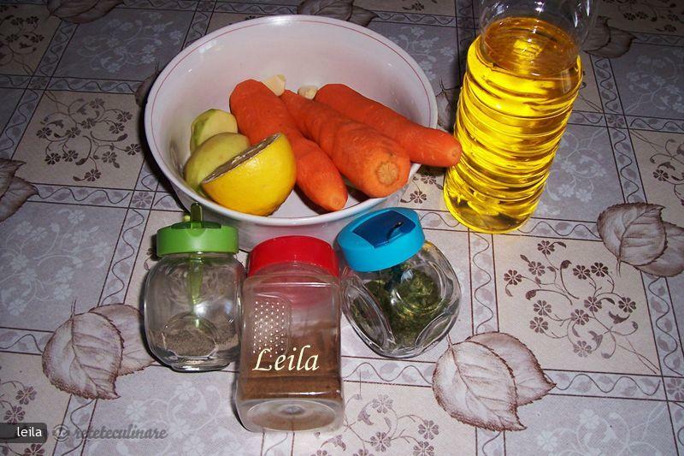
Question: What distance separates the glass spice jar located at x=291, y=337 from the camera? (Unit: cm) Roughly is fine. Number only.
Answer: 48

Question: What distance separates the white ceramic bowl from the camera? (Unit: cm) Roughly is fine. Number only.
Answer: 60

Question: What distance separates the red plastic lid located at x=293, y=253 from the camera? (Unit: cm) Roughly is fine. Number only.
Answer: 48

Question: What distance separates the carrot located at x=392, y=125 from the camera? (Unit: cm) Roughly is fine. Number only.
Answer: 54

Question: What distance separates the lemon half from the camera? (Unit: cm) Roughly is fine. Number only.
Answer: 49

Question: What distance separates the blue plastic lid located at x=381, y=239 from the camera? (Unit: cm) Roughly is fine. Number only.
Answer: 47

